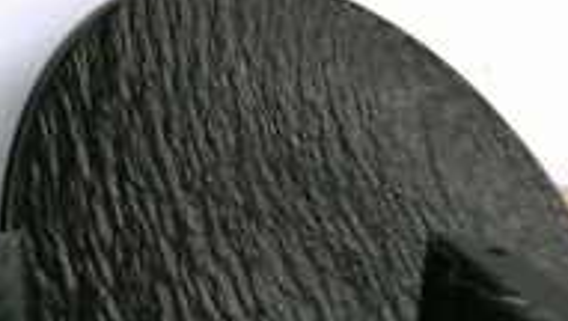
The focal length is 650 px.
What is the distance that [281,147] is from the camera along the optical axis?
201 mm

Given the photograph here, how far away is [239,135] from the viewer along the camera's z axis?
0.19 m

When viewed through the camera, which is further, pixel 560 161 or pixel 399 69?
pixel 560 161

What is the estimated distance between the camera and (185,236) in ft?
0.54

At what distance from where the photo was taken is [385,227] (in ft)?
0.69

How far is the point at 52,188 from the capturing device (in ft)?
0.47

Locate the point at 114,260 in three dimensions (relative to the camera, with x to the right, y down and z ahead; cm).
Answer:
(-4.0, 2.3, 14.7)

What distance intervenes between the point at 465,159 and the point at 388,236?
0.05 m

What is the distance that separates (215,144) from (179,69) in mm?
25

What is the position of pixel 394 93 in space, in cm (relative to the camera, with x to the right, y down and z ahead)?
(3.7, -2.3, 24.0)

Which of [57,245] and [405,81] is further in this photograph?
[405,81]

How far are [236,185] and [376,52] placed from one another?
85mm

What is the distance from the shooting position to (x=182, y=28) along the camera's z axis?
0.20 m

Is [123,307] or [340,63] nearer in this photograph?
[123,307]

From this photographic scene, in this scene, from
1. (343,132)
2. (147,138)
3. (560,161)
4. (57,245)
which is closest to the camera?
(57,245)

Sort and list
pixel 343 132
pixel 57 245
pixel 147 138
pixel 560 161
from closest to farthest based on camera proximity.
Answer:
pixel 57 245 → pixel 147 138 → pixel 343 132 → pixel 560 161

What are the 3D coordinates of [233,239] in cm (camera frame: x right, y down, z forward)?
(-1.4, 2.1, 17.4)

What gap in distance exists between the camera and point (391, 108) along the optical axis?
23.7 centimetres

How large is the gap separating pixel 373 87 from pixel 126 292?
12.5 cm

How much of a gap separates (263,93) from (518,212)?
10.7 cm

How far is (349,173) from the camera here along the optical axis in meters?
0.21

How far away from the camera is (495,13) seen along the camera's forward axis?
389 millimetres

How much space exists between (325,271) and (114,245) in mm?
66
